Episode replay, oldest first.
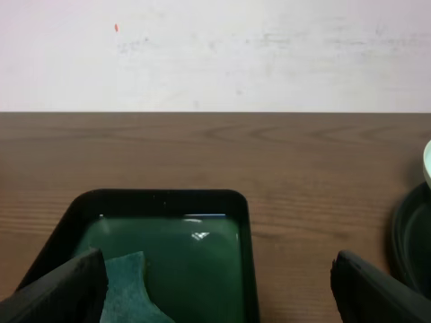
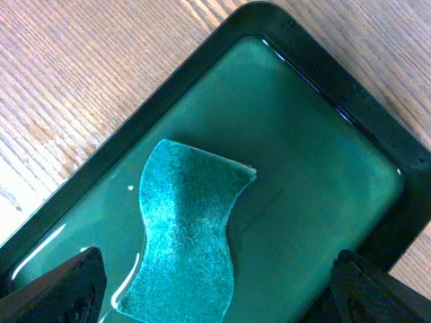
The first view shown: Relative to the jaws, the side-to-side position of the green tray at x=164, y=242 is 0.058m left.
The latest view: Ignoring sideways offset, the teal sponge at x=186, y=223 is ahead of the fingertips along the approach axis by 0.085m.
